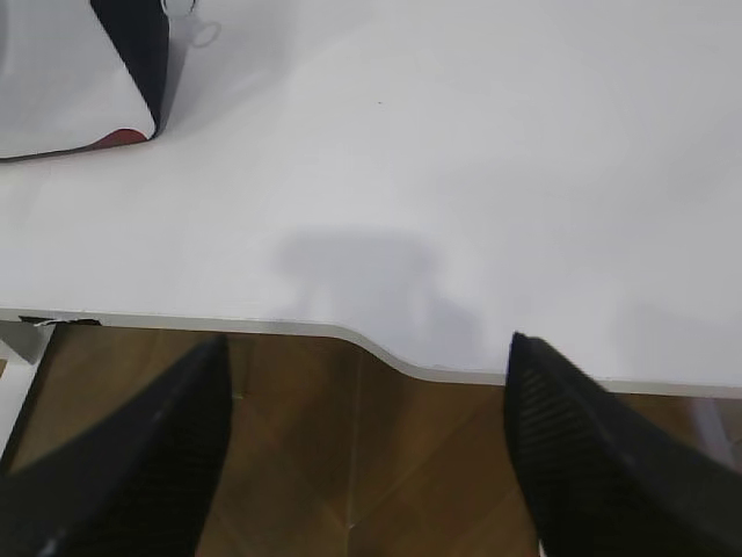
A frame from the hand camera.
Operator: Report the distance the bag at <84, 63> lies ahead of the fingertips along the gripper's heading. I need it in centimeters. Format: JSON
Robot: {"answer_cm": 29.0}
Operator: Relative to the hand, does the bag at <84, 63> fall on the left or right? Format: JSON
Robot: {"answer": "left"}
